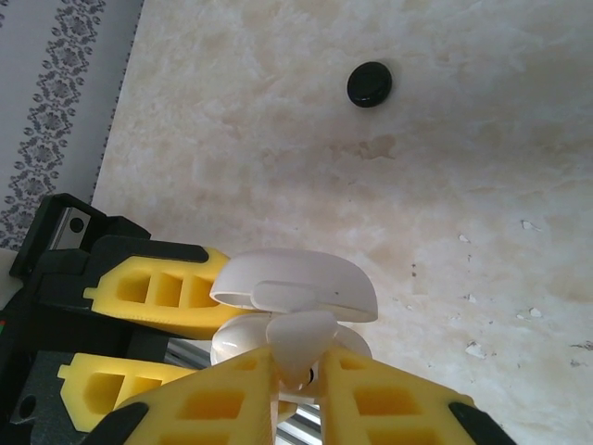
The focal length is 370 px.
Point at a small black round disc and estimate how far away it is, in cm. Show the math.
Pixel: (369, 82)
Endpoints: (353, 101), (387, 67)
Span in the image = √((387 − 353)² + (101 − 67)²) = 48 px
Real span ≈ 4.8 cm
Distance from the camera = focal length × real span / span in the image = 370 × 4.8 / 48 = 37.0 cm
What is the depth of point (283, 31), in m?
0.48
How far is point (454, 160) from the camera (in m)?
0.35
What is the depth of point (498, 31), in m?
0.34
